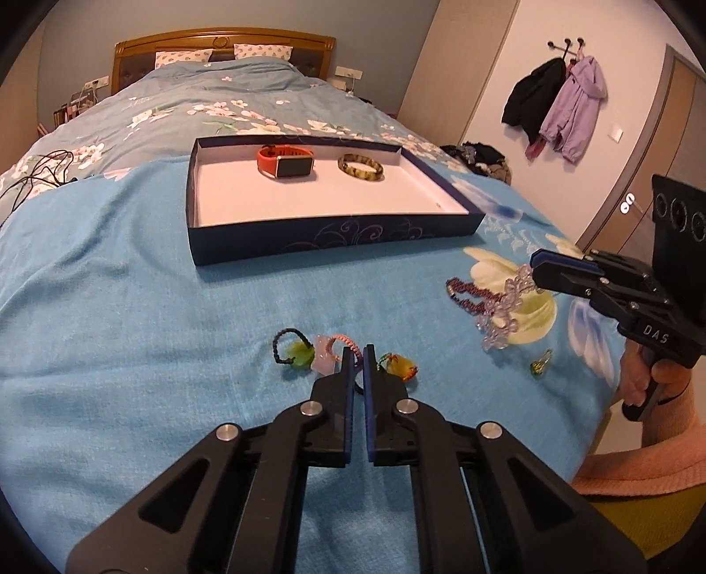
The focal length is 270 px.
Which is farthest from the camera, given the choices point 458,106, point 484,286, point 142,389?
point 458,106

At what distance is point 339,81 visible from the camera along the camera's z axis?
1906 millimetres

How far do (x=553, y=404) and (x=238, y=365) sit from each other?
0.757 feet

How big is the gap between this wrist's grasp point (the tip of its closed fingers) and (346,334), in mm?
33

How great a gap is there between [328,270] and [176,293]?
0.11 metres

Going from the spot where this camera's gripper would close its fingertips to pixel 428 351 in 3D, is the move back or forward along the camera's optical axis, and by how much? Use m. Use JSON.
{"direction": "forward", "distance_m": 0.040}

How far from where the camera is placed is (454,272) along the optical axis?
0.24 m

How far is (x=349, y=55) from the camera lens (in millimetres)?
1726

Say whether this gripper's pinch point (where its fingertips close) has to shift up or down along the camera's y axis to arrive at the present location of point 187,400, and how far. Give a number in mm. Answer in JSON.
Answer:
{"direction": "down", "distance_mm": 22}

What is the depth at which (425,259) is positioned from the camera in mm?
240

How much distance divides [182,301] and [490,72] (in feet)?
7.50

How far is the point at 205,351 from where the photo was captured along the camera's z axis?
12.7 cm

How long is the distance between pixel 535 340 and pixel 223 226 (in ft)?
0.88

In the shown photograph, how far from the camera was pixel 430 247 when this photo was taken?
256 mm

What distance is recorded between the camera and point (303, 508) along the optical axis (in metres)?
0.09

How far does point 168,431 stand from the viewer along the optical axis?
9.1 centimetres

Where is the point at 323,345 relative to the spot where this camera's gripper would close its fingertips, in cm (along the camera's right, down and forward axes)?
(-1.7, -0.3, 0.7)

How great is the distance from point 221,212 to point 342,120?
2.946ft

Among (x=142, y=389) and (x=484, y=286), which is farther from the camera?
(x=484, y=286)

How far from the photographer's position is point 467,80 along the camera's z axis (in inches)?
61.67

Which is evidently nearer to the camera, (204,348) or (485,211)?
(204,348)

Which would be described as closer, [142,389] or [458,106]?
[142,389]

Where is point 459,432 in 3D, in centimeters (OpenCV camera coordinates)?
(3.2, 4.6, 7.2)

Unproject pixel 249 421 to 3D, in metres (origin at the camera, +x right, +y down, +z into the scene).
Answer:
(-0.051, 0.065, 0.110)

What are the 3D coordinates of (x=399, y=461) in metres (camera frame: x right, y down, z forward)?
(0.013, 0.051, 0.066)

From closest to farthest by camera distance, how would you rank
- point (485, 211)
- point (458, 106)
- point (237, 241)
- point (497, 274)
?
point (237, 241) < point (497, 274) < point (485, 211) < point (458, 106)

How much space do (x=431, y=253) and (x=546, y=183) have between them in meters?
1.64
